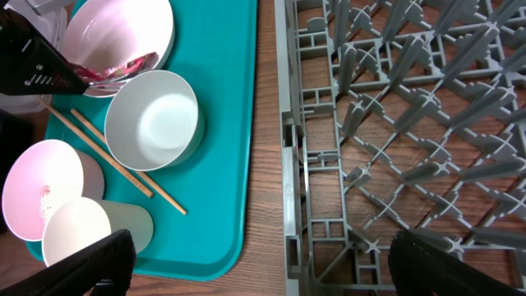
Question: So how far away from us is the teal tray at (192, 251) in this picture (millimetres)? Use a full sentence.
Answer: In this image, the depth of the teal tray at (192, 251) is roughly 308 mm.

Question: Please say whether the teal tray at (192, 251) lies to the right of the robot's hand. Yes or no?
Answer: no

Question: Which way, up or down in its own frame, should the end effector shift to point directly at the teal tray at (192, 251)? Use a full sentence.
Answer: In gripper coordinates, the vertical direction toward the teal tray at (192, 251) is down.

